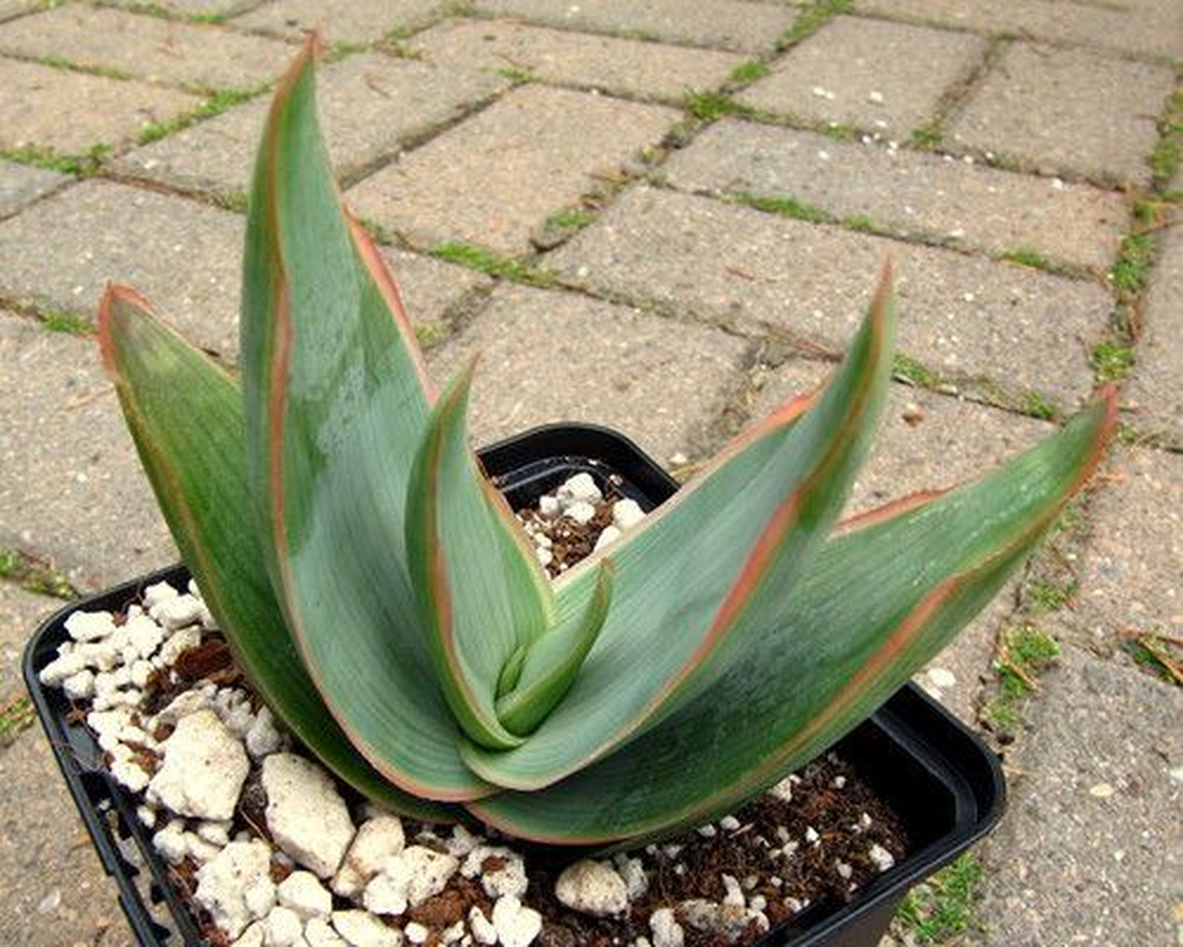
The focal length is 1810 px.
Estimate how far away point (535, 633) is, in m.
0.35
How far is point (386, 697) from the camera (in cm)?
32.9
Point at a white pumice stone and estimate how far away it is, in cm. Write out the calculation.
Pixel: (306, 813)
Edges: (275, 754), (334, 872)
Apparent span = √((334 − 275)² + (872 − 754)²) = 132 px
True span ≈ 2.5 cm
Distance from the camera = focal length × true span / apparent span = 1810 × 2.5 / 132 = 34.3 cm
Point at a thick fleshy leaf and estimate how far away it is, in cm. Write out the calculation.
Pixel: (341, 453)
Edges: (306, 48), (405, 787)
Apparent span = √((405 − 306)² + (787 − 48)²) = 746 px
True span ≈ 12.8 cm
Distance from the camera = focal length × true span / apparent span = 1810 × 12.8 / 746 = 31.1 cm
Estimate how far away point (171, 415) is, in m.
0.32
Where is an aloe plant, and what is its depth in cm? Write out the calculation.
Pixel: (462, 581)
Edges: (128, 424), (916, 666)
Apparent span = √((916 − 128)² + (666 − 424)²) = 824 px
True span ≈ 14.5 cm
Distance from the camera = focal length × true span / apparent span = 1810 × 14.5 / 824 = 31.9 cm
